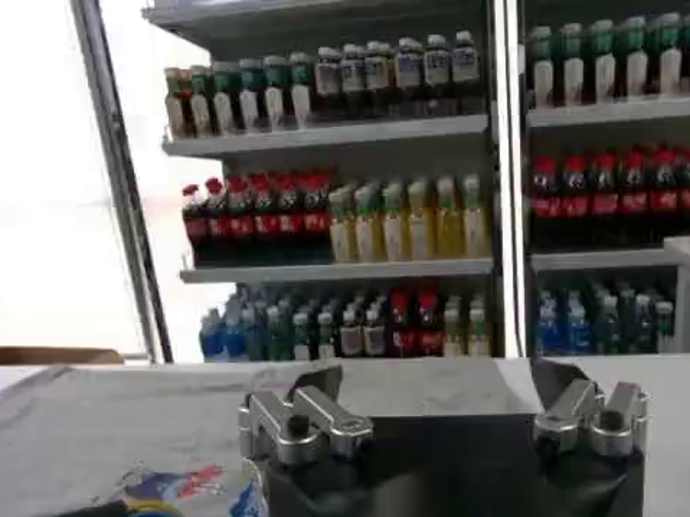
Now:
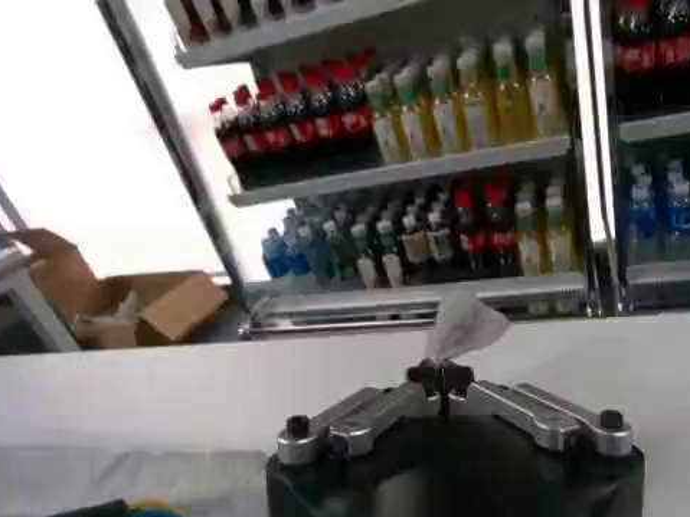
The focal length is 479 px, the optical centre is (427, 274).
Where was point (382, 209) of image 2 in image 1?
[323, 303]
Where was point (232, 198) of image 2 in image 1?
[183, 274]
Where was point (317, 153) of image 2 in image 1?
[275, 244]
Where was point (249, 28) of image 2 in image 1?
[236, 133]
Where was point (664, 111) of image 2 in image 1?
[565, 250]
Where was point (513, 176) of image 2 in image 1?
[443, 288]
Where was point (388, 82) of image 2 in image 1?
[348, 195]
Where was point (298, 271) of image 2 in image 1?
[233, 351]
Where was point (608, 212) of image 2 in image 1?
[520, 323]
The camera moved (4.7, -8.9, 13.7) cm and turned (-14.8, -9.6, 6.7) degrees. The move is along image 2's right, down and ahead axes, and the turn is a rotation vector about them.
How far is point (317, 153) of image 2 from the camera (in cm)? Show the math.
Match in image 1: (275, 244)
Lens distortion: small
With the camera's turn undone = (275, 244) rotated by (14.8, 9.6, -6.7) degrees = (345, 132)
Shift in x = 345 − 317 = 28 px
Pixels from centre = 345 − 427 = -82 px
Depth = (focal length × move right − pixels from centre × move ahead) / shift = (479 × 4.7 − (-82) × 13.7) / 28 = (2251.3 − (-1123.4)) / 28 = 3374.7 / 28 = 120.5 cm
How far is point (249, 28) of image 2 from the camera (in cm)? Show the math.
Match in image 1: (236, 133)
Lens distortion: small
With the camera's turn undone = (236, 133) rotated by (14.8, 9.6, -6.7) degrees = (286, 18)
Shift in x = 286 − 249 = 37 px
Pixels from centre = 286 − 427 = -141 px
Depth = (focal length × move right − pixels from centre × move ahead) / shift = (479 × 4.7 − (-141) × 13.7) / 37 = (2251.3 − (-1931.7)) / 37 = 4183 / 37 = 113.1 cm
